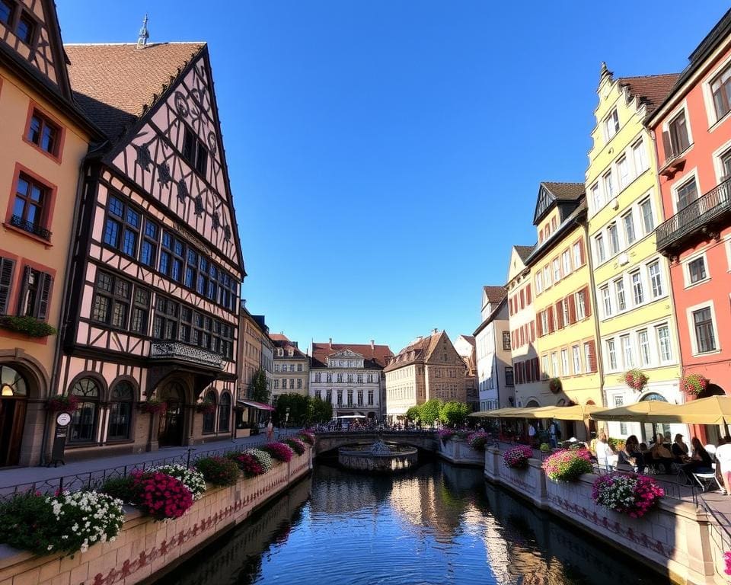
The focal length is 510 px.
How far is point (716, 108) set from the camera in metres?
19.3

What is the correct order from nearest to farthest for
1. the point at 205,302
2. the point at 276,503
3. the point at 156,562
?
the point at 156,562 → the point at 276,503 → the point at 205,302

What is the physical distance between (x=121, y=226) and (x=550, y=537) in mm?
21074

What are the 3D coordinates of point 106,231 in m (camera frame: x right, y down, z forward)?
(-10.95, -2.57, 21.42)

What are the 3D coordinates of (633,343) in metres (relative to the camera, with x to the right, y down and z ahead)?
(13.25, 2.51, 25.03)

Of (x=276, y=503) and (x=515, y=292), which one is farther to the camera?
(x=515, y=292)

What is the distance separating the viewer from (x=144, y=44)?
1284 inches

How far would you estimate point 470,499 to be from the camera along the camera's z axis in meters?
25.8

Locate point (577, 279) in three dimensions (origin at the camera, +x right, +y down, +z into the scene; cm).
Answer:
(1308, -78, 3119)

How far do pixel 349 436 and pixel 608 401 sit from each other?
1176 inches

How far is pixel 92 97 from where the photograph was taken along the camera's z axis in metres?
25.6

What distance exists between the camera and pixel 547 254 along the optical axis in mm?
36625

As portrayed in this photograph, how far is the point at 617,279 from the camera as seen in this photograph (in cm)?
2656

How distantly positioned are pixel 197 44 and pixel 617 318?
1173 inches

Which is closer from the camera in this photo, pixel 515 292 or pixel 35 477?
pixel 35 477

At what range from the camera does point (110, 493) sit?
432 inches

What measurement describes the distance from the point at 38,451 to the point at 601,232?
92.4 ft

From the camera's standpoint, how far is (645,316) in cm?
2384

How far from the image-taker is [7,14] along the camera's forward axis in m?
17.3

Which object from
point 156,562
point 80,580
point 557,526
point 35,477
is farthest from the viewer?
point 557,526

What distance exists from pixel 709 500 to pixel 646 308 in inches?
506

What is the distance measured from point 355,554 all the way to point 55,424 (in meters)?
11.5

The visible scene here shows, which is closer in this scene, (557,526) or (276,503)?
(557,526)
